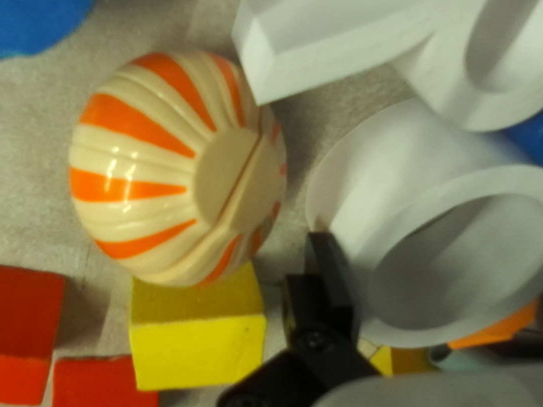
In a swap of the striped ball and the white hollow cylinder near <396, 192>, is the striped ball's trip across the image toward the left or right? right
Pushing it away from the image centre, which direction does the white hollow cylinder near <396, 192> go: left or right? right
To tow the striped ball toward the nearer side edge of the picture, do you pull it left? yes
A robot ignoring depth compares the image sizes of the striped ball and the yellow block near <196, 346>. Would it overestimate or underestimate the true size of the striped ball relative to the yellow block near <196, 346>? overestimate
